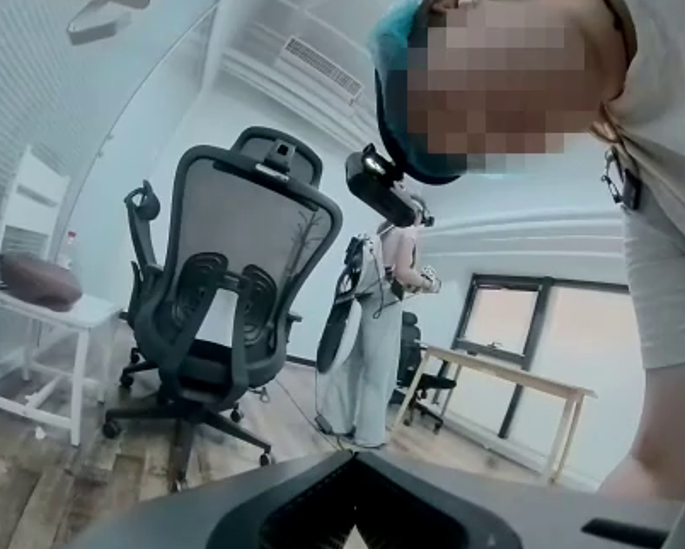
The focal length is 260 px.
**Question:** What's the depth to the surface at (374, 307) in meters?
**Answer:** 1.37

**Question:** What is the distance between the camera and the surface at (234, 374) in meters?
**Answer:** 0.68

**Question:** What's the depth of the black office chair seen at (234, 265) in this frame in meters?
**Answer:** 0.79

**Question:** distance camera the surface at (193, 106)
Measure in meters.
**Answer:** 2.36

**Question:** Which one is less deep in the scene, the surface at (358, 123) or the surface at (251, 411)?
**Answer:** surface at (251, 411)

**Question:** how far between the surface at (566, 307) and the black office chair seen at (234, 265)
Measure in meters.
**Answer:** 2.93

